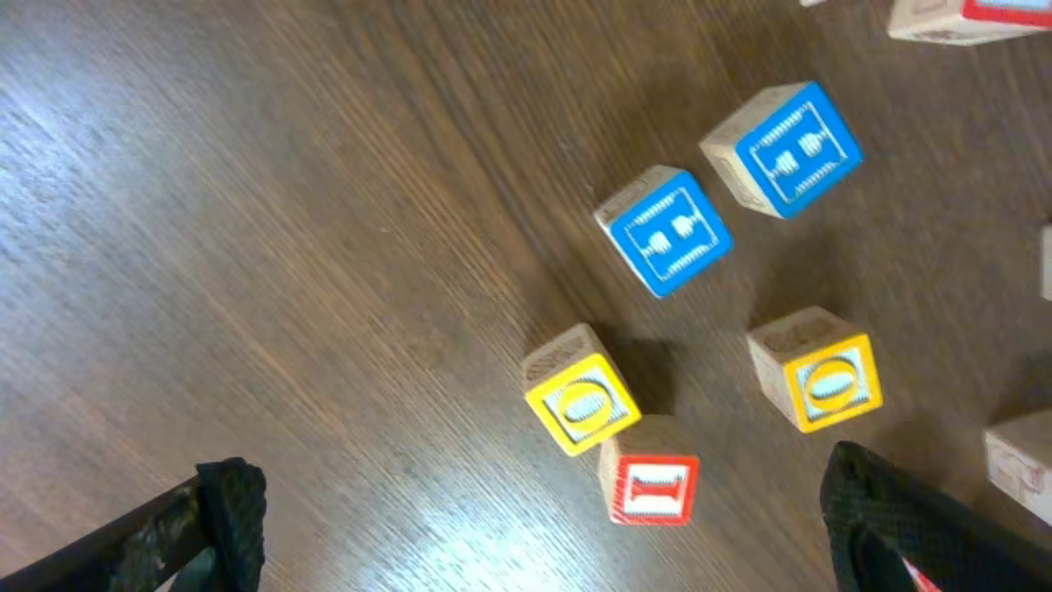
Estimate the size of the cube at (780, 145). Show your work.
True size ≈ 3.8 cm
Edge pixels: (747, 102), (818, 194)
Size in the image = sqrt((818 - 747)^2 + (194 - 102)^2) = 116 px
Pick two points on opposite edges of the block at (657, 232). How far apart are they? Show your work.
True size ≈ 3.1 cm
Edge pixels: (623, 257), (706, 198)
Size in the image = sqrt((706 - 623)^2 + (257 - 198)^2) = 102 px
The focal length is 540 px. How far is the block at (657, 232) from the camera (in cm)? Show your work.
Depth = focal length * true size / size in the image = 540 * 3.1 / 102 = 16.4 cm
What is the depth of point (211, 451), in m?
0.219
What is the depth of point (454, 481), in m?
0.227
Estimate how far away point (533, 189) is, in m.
0.191
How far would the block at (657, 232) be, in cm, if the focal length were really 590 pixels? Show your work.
Depth = focal length * true size / size in the image = 590 * 3.1 / 102 = 17.9 cm
